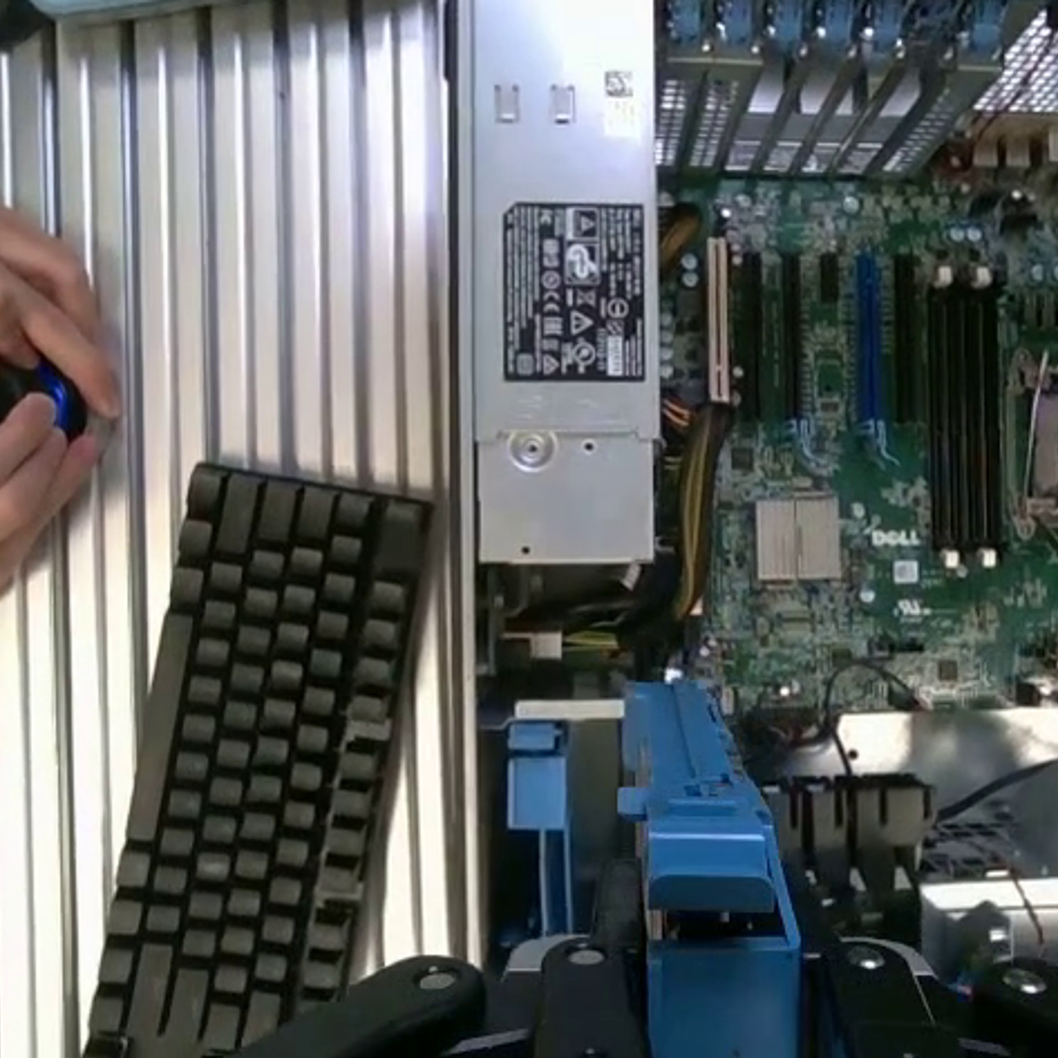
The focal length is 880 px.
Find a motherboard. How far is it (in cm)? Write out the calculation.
Pixel: (976, 490)
Edge pixels: (936, 174), (963, 706)
Span in pixels = √((963 − 936)² + (706 − 174)²) = 533 px
True span ≈ 29.0 cm
Depth = focal length × true span / span in pixels = 880 × 29.0 / 533 = 47.9 cm
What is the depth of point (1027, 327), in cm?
47.8
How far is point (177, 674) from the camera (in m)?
0.436
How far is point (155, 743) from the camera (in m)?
0.437
